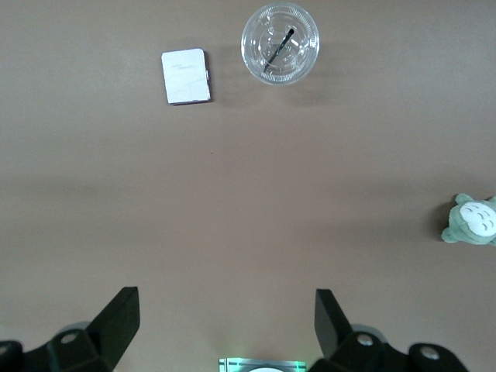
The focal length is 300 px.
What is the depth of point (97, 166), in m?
0.578
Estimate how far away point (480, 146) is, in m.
0.523
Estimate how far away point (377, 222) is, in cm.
56.9
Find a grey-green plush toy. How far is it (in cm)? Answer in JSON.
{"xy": [473, 218], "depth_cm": 49.4}
